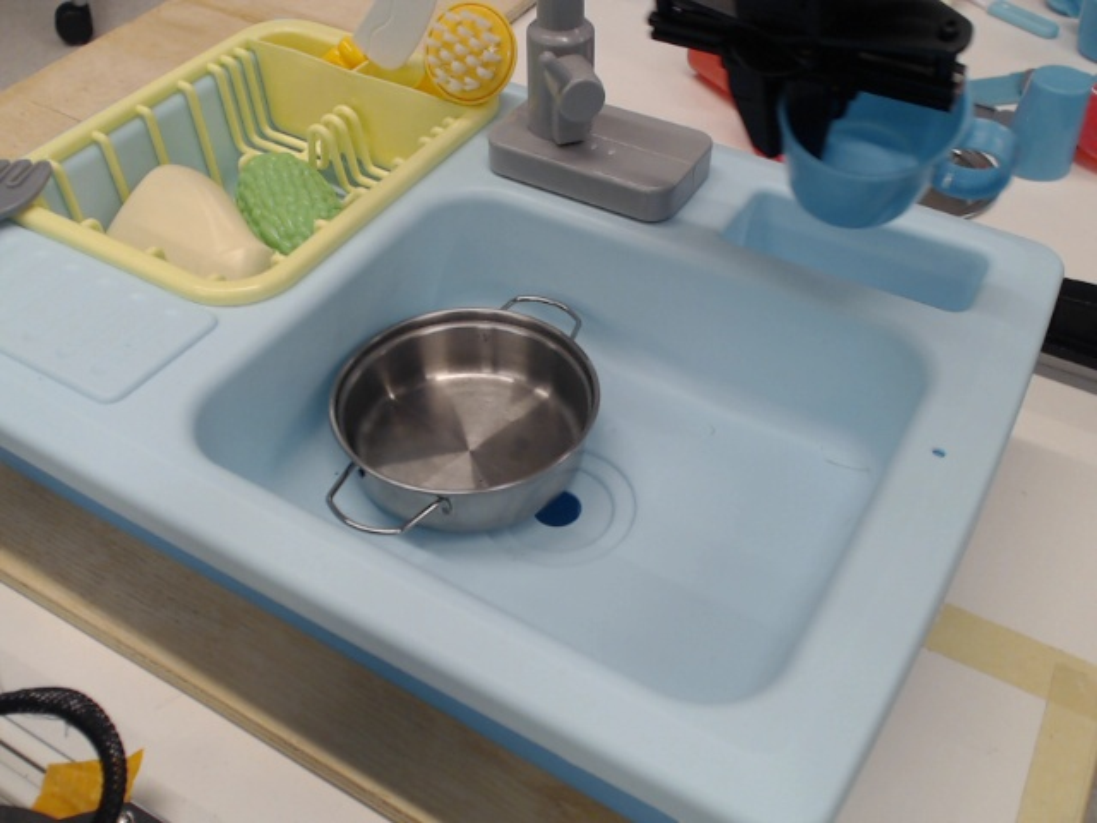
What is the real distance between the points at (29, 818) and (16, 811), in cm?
0.4
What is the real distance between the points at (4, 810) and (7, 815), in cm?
0.2
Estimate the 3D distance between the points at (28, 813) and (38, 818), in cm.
0.3
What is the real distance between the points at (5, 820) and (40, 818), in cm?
0.8
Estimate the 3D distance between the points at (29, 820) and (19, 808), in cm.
0.5
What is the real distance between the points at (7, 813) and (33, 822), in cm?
0.7
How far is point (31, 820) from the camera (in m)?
0.257
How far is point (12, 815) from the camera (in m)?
0.258
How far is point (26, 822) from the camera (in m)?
0.257
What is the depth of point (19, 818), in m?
0.258
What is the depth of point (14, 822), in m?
0.257
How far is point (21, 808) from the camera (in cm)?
26.0
